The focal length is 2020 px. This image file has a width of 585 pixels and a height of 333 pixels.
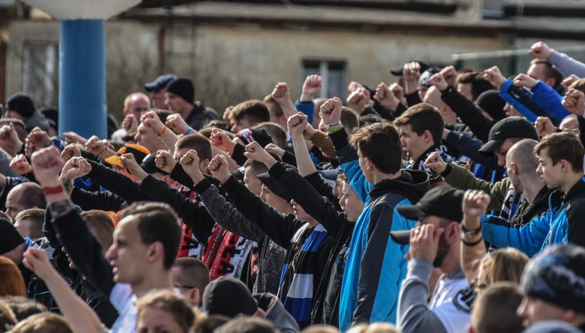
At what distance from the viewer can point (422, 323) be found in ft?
27.7

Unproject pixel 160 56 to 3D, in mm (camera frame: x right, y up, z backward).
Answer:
(-3132, 2603, -47969)

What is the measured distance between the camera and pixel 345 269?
465 inches

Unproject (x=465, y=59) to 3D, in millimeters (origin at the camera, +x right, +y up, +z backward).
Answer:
(2375, 1473, -27844)

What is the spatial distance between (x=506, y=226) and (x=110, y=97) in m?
33.1

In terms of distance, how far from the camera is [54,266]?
1313cm

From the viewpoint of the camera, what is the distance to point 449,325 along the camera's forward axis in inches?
337

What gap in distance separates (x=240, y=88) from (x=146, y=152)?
100 ft

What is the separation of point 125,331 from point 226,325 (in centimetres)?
147

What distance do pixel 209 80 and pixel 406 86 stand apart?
28377mm

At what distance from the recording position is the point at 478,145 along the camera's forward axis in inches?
623

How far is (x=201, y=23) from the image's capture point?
4834 cm

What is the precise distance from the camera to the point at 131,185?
48.1ft

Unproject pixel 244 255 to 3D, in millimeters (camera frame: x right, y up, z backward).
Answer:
(-340, -630, -14406)

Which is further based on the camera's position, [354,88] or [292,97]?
[292,97]

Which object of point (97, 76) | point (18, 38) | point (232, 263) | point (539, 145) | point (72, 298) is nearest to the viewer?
point (72, 298)

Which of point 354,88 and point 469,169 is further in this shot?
point 354,88

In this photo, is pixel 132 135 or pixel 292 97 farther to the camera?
pixel 292 97

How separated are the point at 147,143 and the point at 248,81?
31274 millimetres

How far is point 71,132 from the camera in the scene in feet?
68.5

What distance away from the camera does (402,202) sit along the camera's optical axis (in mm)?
11375

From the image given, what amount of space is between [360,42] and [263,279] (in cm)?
3600

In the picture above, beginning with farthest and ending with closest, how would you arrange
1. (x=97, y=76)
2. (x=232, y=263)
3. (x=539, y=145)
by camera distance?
(x=97, y=76), (x=232, y=263), (x=539, y=145)
